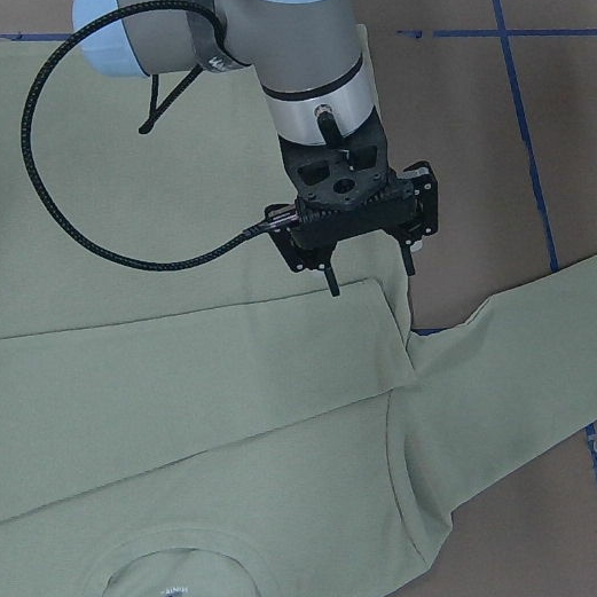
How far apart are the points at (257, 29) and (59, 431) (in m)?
0.47
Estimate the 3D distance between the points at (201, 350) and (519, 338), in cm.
34.1
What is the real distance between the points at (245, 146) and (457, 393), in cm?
36.8
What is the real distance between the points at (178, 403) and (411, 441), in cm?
23.7
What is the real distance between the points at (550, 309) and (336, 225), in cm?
44.7
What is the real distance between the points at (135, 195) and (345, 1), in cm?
44.4
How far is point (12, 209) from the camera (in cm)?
87.5
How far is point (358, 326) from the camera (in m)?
0.84
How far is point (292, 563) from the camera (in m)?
0.74
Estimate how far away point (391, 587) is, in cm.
73.5
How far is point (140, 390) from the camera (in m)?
0.81
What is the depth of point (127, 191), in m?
0.89
